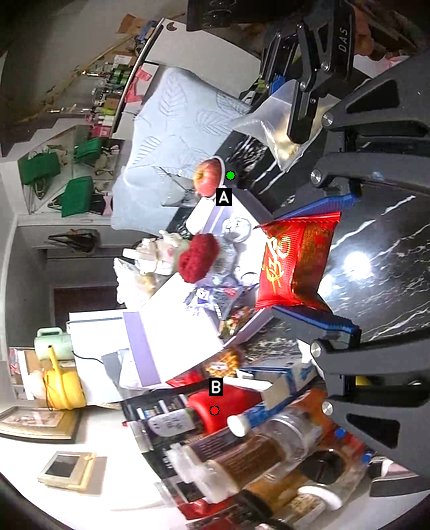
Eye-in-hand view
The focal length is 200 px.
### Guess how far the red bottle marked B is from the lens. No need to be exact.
about 26 cm

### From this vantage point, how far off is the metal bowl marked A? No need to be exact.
about 38 cm

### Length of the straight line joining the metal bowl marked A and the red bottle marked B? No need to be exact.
about 42 cm

